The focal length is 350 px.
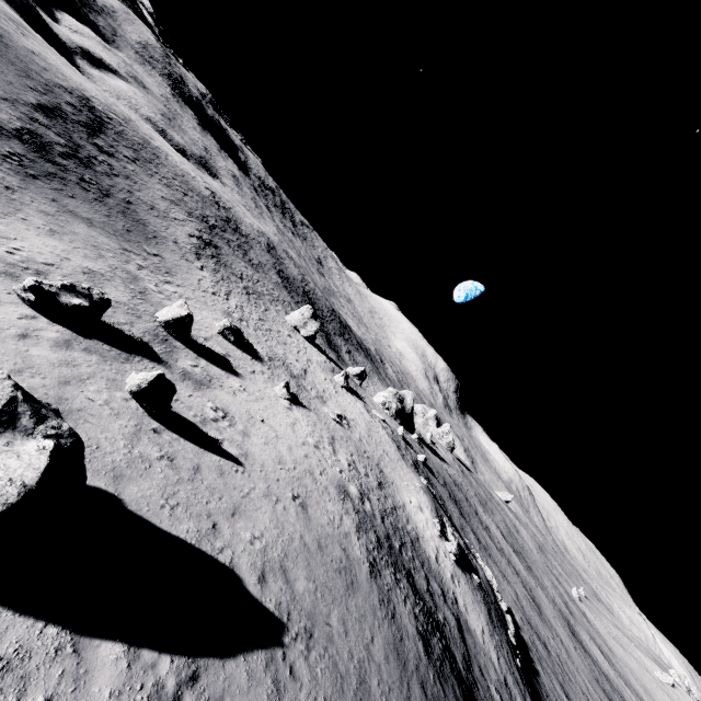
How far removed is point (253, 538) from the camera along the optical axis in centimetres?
1130

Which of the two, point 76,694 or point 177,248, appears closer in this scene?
point 76,694

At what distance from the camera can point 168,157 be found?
64500 millimetres

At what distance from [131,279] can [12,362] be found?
19.0 metres

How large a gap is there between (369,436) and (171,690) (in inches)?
1311

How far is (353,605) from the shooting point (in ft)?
42.1

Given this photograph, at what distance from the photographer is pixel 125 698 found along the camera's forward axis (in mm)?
5840

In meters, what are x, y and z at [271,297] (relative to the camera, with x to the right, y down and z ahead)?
(-14.32, -9.58, 63.22)

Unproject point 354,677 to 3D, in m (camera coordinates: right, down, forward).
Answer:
(0.11, 9.48, 10.16)

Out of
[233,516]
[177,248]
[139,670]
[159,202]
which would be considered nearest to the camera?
[139,670]

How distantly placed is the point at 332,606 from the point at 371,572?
474 centimetres

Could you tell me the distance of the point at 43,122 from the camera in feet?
110

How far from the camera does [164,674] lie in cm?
653

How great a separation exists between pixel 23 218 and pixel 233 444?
19.7 metres

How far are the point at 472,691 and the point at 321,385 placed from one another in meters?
31.0

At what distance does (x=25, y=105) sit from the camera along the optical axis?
3262cm

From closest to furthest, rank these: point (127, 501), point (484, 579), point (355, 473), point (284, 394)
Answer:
point (127, 501) < point (355, 473) < point (284, 394) < point (484, 579)

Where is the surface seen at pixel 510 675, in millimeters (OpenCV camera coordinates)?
(10966, 22194, 23953)

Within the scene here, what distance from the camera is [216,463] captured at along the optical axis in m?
13.1

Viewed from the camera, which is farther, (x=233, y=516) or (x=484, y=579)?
(x=484, y=579)

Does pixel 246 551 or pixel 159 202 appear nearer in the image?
pixel 246 551

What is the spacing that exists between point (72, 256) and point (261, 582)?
75.1ft

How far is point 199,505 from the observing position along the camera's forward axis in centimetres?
1070
